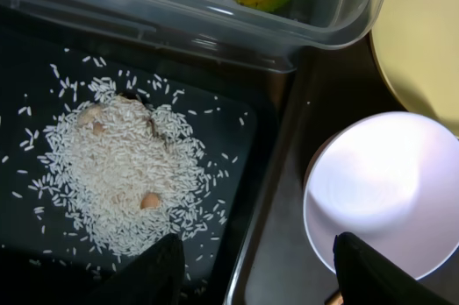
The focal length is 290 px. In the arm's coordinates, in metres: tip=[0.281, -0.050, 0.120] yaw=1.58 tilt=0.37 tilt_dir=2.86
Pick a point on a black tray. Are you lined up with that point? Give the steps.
Black tray: pixel (5, 268)
Where the gripper would land: (236, 173)
Error right in the picture ≈ -0.175 m
Error up in the picture ≈ -0.072 m
Picture right, in the arm's axes = (cos(yaw), sin(yaw)) = (cos(1.58), sin(1.58)) = (-0.009, 1.000)
Picture up, in the arm's axes = (-sin(yaw), cos(yaw)) = (-1.000, -0.009)
Move = error right × picture right + error up × picture up = -0.175 × (-0.009, 1.000) + (-0.072) × (-1.000, -0.009) = (0.074, -0.174) m
Goal = tip + move = (0.281, -0.050) + (0.074, -0.174) = (0.355, -0.224) m
Distance to move = √(0.074² + (-0.174)²) = 0.189 m
Lined up (within 0.02 m)? 0.189 ≥ 0.02, so no
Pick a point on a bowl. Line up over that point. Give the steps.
Bowl: pixel (390, 191)
Where the gripper would land: (236, 173)
Error right in the picture ≈ 0.125 m
Error up in the picture ≈ -0.015 m
Picture right, in the arm's axes = (cos(yaw), sin(yaw)) = (cos(1.58), sin(1.58)) = (-0.009, 1.000)
Picture up, in the arm's axes = (-sin(yaw), cos(yaw)) = (-1.000, -0.009)
Move = error right × picture right + error up × picture up = 0.125 × (-0.009, 1.000) + (-0.015) × (-1.000, -0.009) = (0.014, 0.125) m
Goal = tip + move = (0.281, -0.050) + (0.014, 0.125) = (0.295, 0.075) m
Distance to move = √(0.014² + 0.125²) = 0.126 m
Lined up to begin with (within 0.02 m)? 0.126 ≥ 0.02, so no
